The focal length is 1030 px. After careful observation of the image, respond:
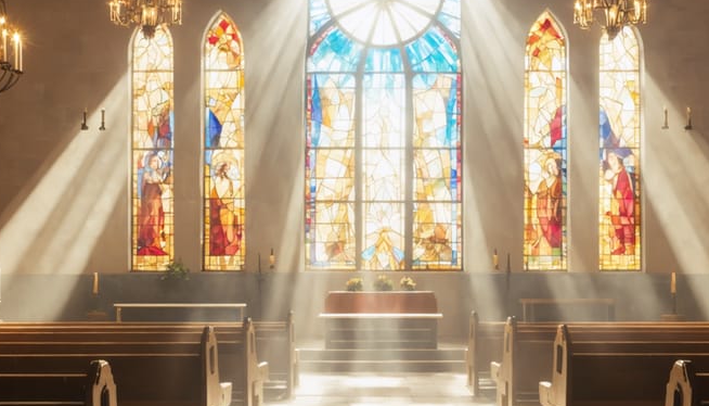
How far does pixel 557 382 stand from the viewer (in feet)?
21.6

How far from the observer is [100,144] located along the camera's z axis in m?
13.7

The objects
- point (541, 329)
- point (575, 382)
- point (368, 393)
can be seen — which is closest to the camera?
point (575, 382)

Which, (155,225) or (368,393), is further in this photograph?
(155,225)

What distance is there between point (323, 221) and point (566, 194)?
3.31 metres

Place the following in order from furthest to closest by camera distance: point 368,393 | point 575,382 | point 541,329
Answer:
point 368,393
point 541,329
point 575,382

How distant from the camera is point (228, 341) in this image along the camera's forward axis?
799 cm

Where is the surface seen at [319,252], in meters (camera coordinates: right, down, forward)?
(-0.48, 0.67, 13.95)

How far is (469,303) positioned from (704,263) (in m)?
3.12

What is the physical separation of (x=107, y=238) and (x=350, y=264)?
3235 millimetres

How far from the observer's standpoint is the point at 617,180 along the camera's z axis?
1378 centimetres

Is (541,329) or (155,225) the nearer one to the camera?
(541,329)

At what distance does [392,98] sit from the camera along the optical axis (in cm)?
1412

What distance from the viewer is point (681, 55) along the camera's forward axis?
13505 mm

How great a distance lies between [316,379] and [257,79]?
4.43 meters

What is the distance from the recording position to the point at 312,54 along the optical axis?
14.2 meters

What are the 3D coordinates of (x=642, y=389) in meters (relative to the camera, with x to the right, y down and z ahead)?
(1.77, 1.15, 6.30)

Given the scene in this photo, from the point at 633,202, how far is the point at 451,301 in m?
2.82

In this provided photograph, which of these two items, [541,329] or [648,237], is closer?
[541,329]

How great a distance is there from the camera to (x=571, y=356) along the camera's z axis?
628cm

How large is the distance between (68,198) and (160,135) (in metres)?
1.46

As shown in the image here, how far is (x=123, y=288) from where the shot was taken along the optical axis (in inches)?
535

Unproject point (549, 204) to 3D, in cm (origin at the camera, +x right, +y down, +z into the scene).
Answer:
(264, 2, 1384)
